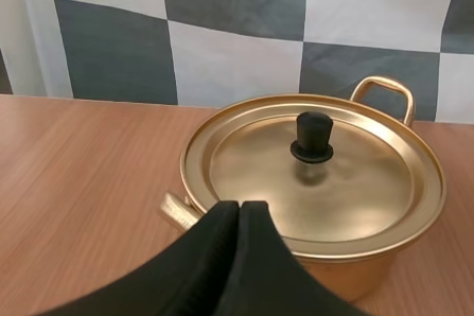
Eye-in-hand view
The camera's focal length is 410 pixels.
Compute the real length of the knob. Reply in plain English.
The longest side of the knob is approximately 3.3 cm.

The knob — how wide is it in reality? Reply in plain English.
The real-world width of the knob is close to 2.1 cm.

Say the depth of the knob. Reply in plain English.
From the lens, the knob is about 25.6 cm away.

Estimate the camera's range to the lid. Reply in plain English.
The lid sits 24.8 cm from the camera.

